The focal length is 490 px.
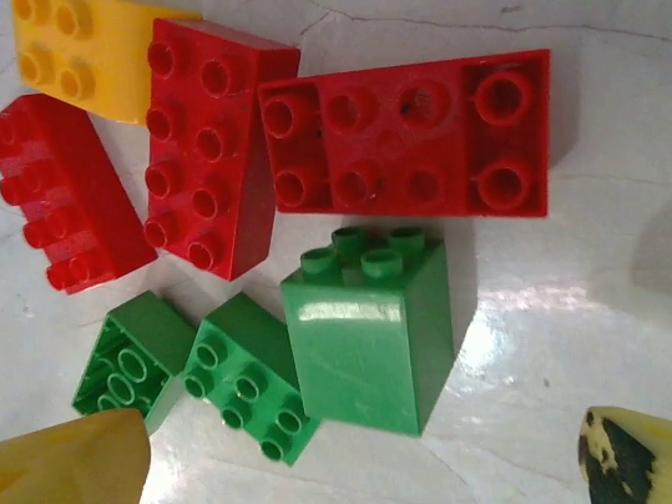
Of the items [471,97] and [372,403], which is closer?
[471,97]

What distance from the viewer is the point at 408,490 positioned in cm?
16.4

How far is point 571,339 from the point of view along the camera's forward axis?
0.119 m

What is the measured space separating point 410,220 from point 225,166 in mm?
50

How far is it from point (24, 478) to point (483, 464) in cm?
12.1

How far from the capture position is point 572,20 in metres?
0.096

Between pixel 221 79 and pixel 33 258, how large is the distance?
150 millimetres

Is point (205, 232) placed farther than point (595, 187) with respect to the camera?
Yes

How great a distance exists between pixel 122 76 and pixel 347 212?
0.075 m

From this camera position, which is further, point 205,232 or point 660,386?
point 205,232

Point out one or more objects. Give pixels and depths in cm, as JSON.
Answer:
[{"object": "tall green brick", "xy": [367, 334], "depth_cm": 11.0}, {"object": "red plate", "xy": [410, 136], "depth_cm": 10.1}]

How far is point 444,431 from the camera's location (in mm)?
148

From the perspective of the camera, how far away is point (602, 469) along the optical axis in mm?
84

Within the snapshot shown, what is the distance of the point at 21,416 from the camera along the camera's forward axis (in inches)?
11.06

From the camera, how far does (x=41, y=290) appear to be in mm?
223

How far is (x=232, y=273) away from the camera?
140mm

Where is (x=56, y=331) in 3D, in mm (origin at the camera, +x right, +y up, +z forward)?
(-129, -37, 230)

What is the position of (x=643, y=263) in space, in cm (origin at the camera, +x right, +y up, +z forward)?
(6.8, -0.3, 10.6)
